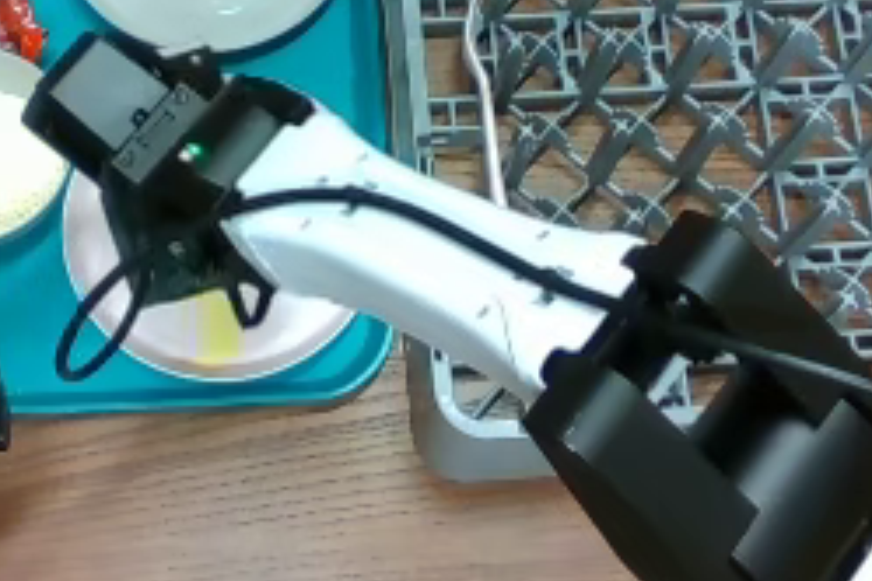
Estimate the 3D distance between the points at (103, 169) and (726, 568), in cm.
34.3
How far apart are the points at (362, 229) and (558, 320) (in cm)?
9.4
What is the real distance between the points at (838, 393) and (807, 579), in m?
0.06
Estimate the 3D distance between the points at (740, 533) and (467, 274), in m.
0.12
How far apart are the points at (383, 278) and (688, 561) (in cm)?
14.3
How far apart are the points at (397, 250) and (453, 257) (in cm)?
2.4
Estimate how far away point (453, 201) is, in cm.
56.9
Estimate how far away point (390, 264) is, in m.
0.56
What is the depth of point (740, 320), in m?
0.50
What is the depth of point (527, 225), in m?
0.55
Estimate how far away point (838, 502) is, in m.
0.51
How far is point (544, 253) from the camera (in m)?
0.53
